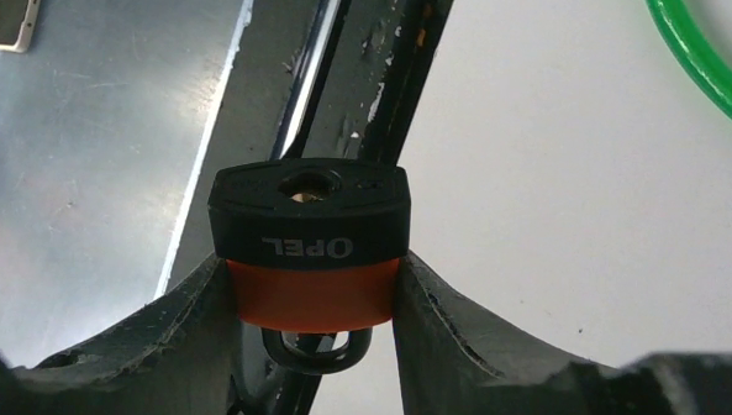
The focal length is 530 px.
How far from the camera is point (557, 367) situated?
73 mm

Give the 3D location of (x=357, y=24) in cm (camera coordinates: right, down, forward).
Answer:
(-0.6, -11.1, 32.0)

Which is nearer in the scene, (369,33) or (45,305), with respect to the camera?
(369,33)

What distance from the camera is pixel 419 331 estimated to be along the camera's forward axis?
0.11m

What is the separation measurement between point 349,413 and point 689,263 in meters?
0.18

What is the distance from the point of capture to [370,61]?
1.030ft

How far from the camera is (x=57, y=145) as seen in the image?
0.46m

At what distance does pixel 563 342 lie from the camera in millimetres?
255

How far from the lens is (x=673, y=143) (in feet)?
0.79

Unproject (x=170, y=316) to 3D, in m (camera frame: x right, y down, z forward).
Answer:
(-0.036, 0.020, 0.095)

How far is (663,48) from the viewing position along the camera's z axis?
0.810ft

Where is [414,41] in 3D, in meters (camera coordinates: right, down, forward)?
(0.027, -0.096, 0.309)

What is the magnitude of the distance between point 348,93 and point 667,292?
19.2 centimetres

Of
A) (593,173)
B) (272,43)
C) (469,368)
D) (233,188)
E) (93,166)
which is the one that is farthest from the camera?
(93,166)

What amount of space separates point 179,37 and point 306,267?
1.092ft

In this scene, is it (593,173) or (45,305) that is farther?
(45,305)

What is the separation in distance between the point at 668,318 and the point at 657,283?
1.5 cm

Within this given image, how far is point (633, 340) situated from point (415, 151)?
0.14 m

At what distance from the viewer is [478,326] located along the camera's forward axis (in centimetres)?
9.3

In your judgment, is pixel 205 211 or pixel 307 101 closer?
pixel 307 101

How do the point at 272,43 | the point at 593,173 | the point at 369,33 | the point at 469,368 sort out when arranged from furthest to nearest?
1. the point at 272,43
2. the point at 369,33
3. the point at 593,173
4. the point at 469,368

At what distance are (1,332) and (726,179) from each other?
56.5 centimetres

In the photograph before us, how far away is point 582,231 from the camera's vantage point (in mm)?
256
